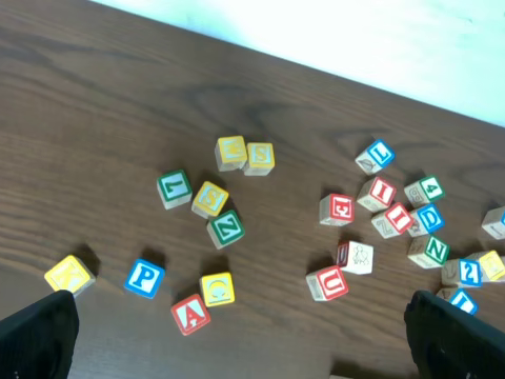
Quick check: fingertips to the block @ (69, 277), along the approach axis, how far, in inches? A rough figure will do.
Something like 7 in.
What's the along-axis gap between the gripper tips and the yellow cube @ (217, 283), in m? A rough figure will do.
The yellow cube @ (217, 283) is 0.20 m ahead.
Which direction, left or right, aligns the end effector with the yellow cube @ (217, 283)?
Left.
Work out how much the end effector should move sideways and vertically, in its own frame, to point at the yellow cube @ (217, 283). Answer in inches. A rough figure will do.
The gripper should go 1 in to the left and 6 in down.
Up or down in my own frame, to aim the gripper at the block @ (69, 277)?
In the gripper's own frame, the vertical direction toward the block @ (69, 277) is down.
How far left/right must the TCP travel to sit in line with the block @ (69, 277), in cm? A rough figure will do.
Should be 16 cm to the left.
